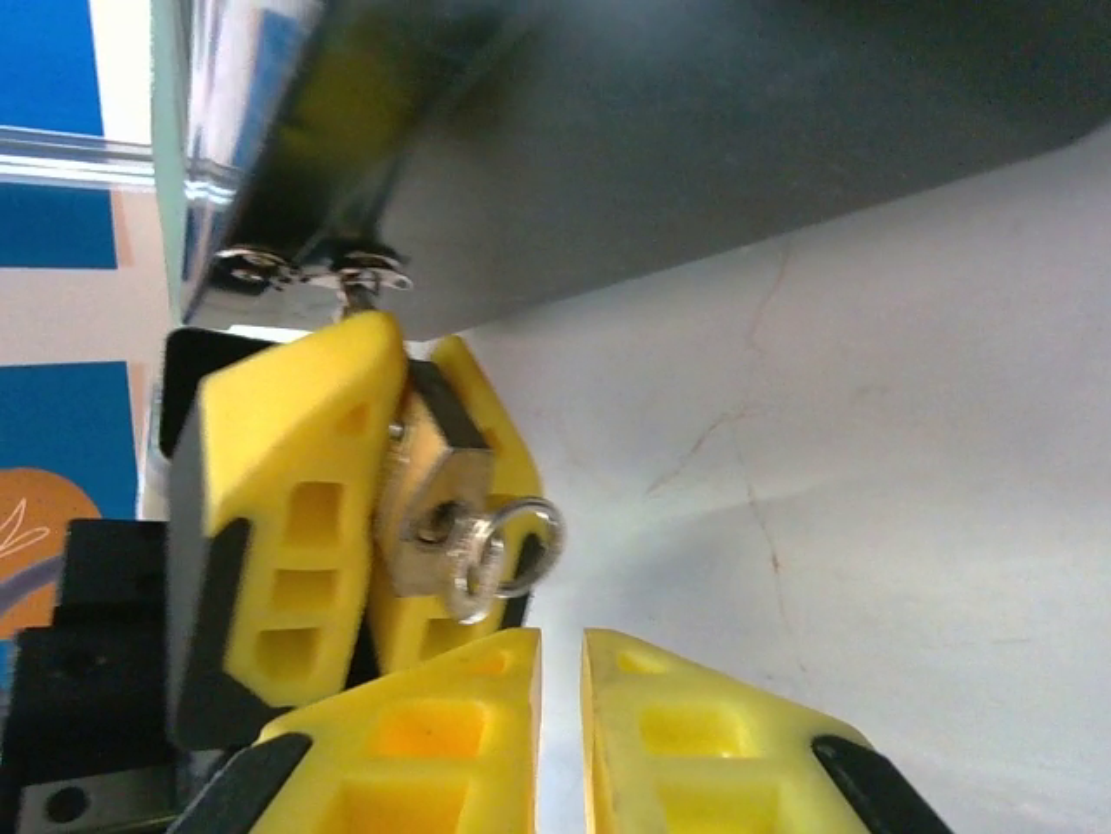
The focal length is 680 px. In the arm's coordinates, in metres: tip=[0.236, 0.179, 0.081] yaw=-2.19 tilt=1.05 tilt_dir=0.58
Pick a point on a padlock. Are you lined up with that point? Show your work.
Padlock: pixel (422, 503)
Spot straight below the gripper: (878, 564)
Gap right in the image ≈ -0.018 m
Gap up in the image ≈ 0.020 m
Image right, in the arm's axes = (cos(yaw), sin(yaw)) = (cos(-2.19), sin(-2.19)) = (-0.580, -0.814)
Image up, in the arm's axes = (-sin(yaw), cos(yaw)) = (0.814, -0.580)
Move = gap right × image right + gap up × image up = -0.018 × (-0.580, -0.814) + 0.020 × (0.814, -0.580) = (0.027, 0.003) m
Goal = tip + move = (0.236, 0.179) + (0.027, 0.003) = (0.263, 0.182) m
Distance to move = √(0.027² + 0.003²) = 0.027 m
Lined up (within 0.02 m)? 0.027 ≥ 0.02, so no
